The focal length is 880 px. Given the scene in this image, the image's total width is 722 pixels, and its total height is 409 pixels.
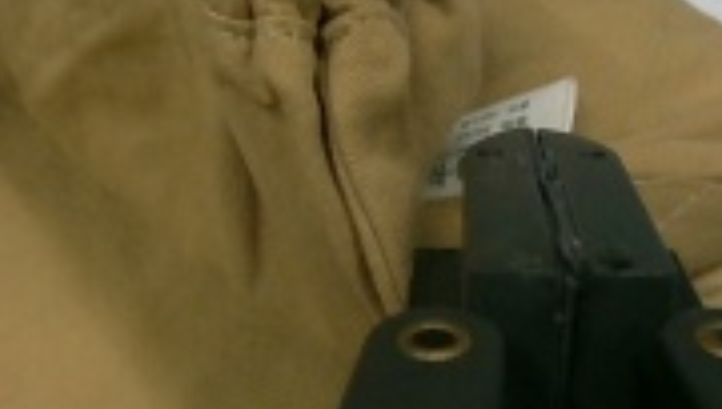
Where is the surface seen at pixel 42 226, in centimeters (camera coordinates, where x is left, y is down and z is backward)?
(5.5, 0.4, -16.0)

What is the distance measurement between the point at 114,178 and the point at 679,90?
101 millimetres

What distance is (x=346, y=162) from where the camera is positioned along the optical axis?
100 millimetres

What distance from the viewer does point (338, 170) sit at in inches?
4.00

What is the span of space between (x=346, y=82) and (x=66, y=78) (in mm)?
60

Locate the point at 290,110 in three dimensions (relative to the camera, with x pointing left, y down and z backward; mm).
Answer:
(8, -11, -99)

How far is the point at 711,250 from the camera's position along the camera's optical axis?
131 millimetres

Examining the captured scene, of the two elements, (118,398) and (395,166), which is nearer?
(395,166)

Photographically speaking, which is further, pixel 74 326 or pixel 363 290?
pixel 74 326

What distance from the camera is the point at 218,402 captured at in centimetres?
13.3

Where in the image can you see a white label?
(507, 110)

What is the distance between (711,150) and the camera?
5.32 inches

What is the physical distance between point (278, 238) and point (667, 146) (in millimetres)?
64

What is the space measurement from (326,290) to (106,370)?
0.143 ft

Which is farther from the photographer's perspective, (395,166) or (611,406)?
(395,166)

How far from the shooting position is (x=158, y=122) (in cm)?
14.1

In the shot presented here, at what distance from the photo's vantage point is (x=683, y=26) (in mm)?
159

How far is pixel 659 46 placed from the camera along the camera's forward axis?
6.20 inches
